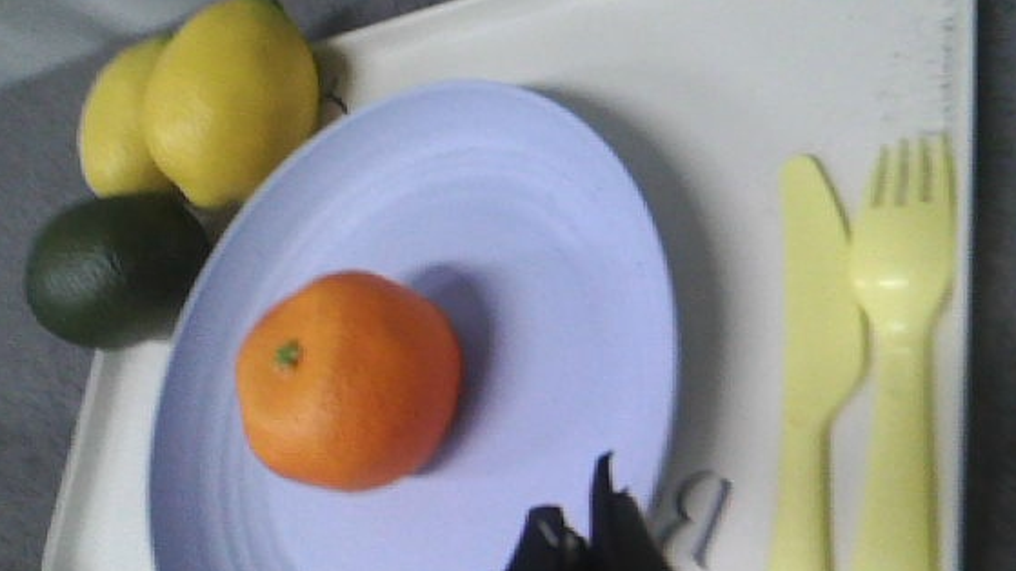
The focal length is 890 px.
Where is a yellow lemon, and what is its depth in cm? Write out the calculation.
Position in the image: (233, 93)
Edges: (159, 165), (298, 29)
Size in pixels = √((298 - 159)² + (165 - 29)²) = 194 px
True size ≈ 7.7 cm
Depth = focal length × true size / size in pixels = 890 × 7.7 / 194 = 35.3 cm
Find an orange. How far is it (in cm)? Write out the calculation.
Position in the image: (349, 366)
Edges: (237, 380), (460, 380)
Size in pixels = 460 - 237 = 223 px
True size ≈ 6.7 cm
Depth = focal length × true size / size in pixels = 890 × 6.7 / 223 = 26.7 cm
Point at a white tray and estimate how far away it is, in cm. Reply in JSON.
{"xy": [738, 42], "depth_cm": 28.1}
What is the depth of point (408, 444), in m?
0.26
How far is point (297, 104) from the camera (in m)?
0.36
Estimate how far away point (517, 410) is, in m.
0.29
